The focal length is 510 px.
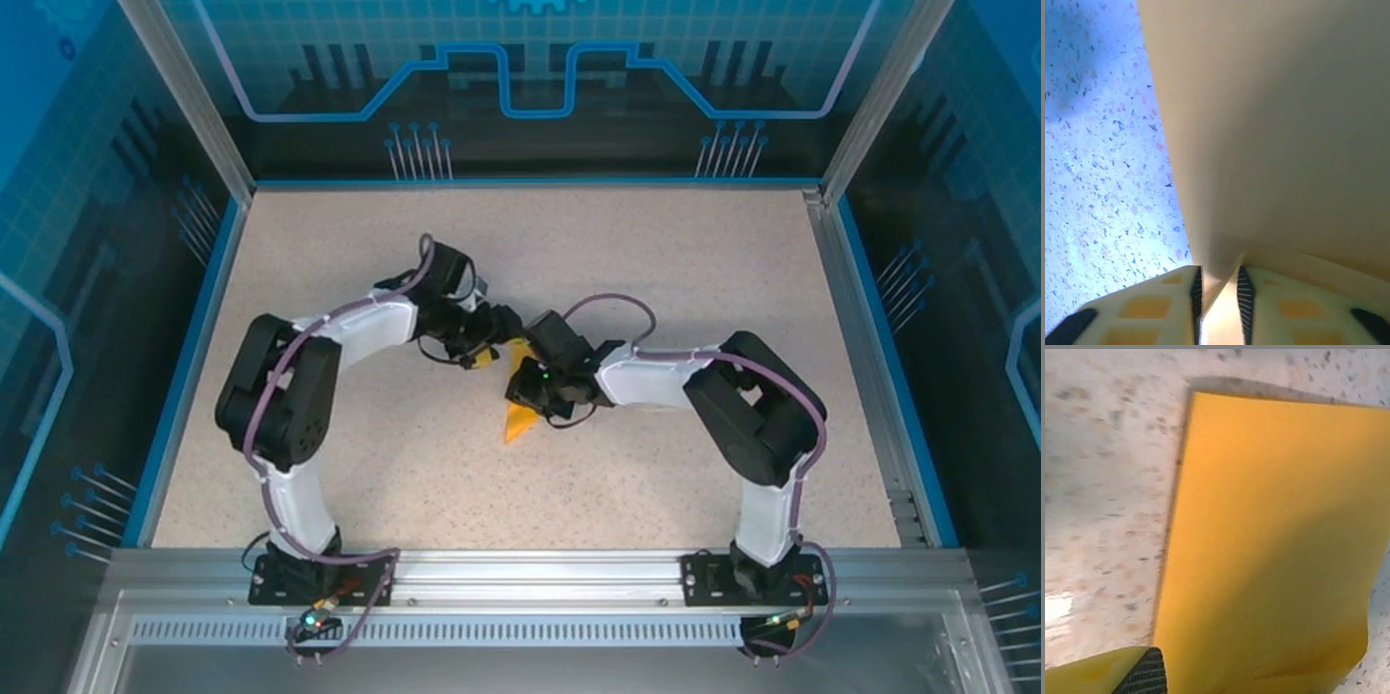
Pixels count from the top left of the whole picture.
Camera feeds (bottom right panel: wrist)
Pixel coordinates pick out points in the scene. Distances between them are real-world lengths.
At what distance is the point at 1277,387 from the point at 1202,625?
72 millimetres

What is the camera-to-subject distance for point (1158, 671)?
0.10 meters

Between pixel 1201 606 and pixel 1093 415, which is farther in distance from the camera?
pixel 1201 606

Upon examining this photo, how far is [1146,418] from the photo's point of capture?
4.59 inches

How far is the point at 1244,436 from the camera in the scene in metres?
0.13

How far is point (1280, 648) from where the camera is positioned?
0.18 m

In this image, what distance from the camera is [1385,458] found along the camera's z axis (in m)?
0.17

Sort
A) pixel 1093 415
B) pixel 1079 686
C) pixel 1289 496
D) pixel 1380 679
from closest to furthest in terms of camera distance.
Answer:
pixel 1079 686 → pixel 1093 415 → pixel 1289 496 → pixel 1380 679

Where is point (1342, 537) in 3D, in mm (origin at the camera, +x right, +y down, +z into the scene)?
(44, 6, 173)

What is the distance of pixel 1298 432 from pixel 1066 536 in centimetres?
6.8

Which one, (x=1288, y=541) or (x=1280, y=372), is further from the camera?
(x=1288, y=541)

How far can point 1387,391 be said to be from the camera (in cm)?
15.6

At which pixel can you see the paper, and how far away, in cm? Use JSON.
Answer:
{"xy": [1281, 539], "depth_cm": 15.6}

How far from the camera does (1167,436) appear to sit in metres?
0.12

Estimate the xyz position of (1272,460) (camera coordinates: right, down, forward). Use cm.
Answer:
(1.6, -1.7, 14.1)

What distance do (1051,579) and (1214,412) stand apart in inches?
2.12

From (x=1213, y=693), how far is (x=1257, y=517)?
0.196 feet

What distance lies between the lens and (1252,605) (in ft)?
0.53
